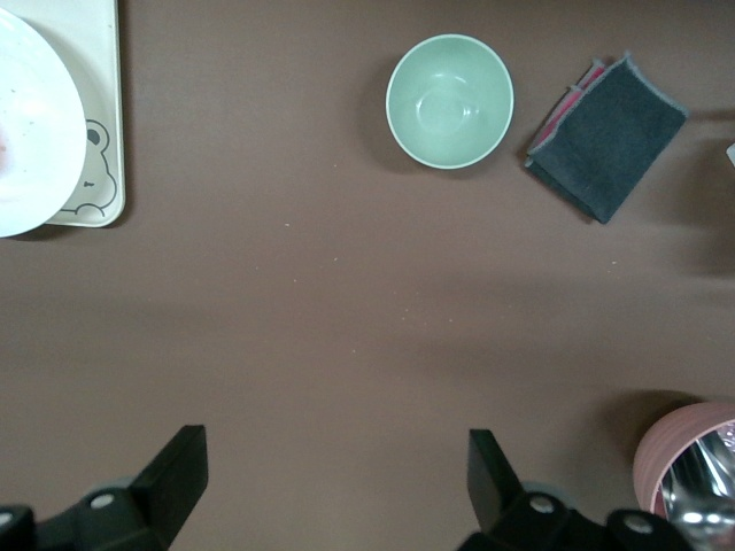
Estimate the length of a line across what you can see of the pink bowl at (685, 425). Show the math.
Physical span ≈ 13.3 cm
Edge pixels: (637, 498), (707, 403)
Apparent span = √((707 − 637)² + (498 − 403)²) = 118 px
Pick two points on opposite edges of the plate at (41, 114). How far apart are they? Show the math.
Physical span ≈ 18.5 cm
Edge pixels: (43, 38), (43, 223)
Apparent span = 223 − 38 = 185 px
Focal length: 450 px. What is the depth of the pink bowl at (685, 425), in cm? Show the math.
Distance = focal length × physical span / apparent span = 450 × 13.3 / 118 = 50.7 cm
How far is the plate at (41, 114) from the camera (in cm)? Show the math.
Distance = focal length × physical span / apparent span = 450 × 18.5 / 185 = 45.0 cm
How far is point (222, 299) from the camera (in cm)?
50.9
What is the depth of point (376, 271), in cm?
50.5
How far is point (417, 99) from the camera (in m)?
0.451
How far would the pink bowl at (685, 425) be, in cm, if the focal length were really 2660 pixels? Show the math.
Distance = focal length × physical span / apparent span = 2660 × 13.3 / 118 = 299.8 cm
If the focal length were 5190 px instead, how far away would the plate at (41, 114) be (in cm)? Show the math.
Distance = focal length × physical span / apparent span = 5190 × 18.5 / 185 = 519.0 cm
